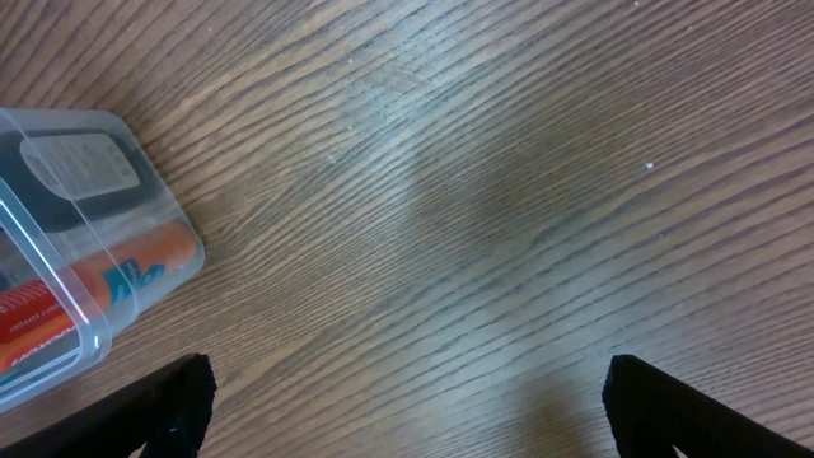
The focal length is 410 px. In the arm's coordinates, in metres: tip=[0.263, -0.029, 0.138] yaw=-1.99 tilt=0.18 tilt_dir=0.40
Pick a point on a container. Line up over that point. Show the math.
Container: pixel (103, 248)
Going straight down, the gripper lands at: (438, 210)
Offset right in the picture ≈ -0.154 m
Offset up in the picture ≈ -0.006 m
Picture right, in the arm's axes = (cos(yaw), sin(yaw)) = (cos(-1.99), sin(-1.99)) = (-0.407, -0.913)
Picture up, in the arm's axes = (-sin(yaw), cos(yaw)) = (0.913, -0.407)
Move = offset right * picture right + offset up * picture up = -0.154 * (-0.407, -0.913) + (-0.006) * (0.913, -0.407) = (0.057, 0.143) m
Target = tip + move = (0.263, -0.029) + (0.057, 0.143) = (0.320, 0.114) m
Distance to move = sqrt(0.057^2 + 0.143^2) = 0.154 m
Lined up already (within 0.02 m)? 0.154 >= 0.02, so no
